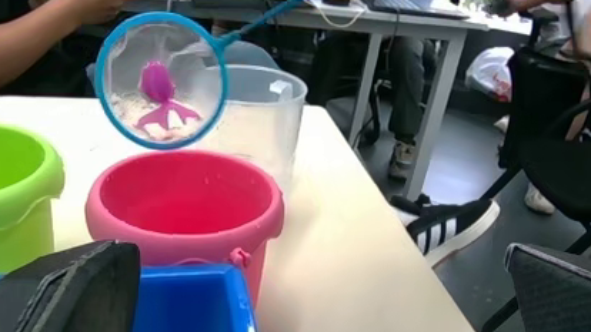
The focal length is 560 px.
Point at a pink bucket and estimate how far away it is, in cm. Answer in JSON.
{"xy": [190, 207], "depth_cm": 34.8}
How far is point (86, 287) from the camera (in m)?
0.072
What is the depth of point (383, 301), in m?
0.399
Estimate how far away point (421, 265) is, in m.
0.442
